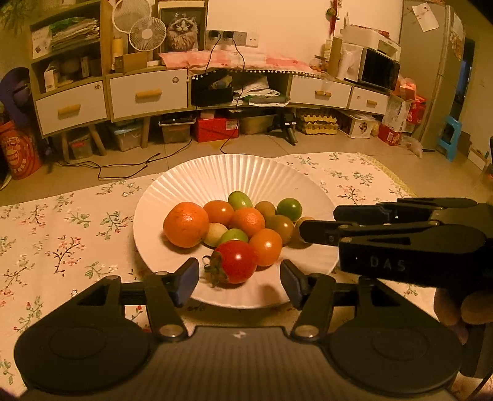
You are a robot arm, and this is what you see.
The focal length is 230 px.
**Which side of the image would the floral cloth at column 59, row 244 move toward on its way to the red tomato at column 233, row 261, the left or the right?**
right

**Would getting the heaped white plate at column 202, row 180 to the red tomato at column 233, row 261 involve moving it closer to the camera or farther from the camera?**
closer

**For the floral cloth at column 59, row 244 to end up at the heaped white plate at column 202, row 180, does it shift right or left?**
right

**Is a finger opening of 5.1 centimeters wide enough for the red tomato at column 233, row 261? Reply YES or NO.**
YES

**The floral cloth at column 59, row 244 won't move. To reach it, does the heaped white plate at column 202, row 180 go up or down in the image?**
down

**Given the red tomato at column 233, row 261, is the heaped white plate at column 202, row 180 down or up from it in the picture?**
up

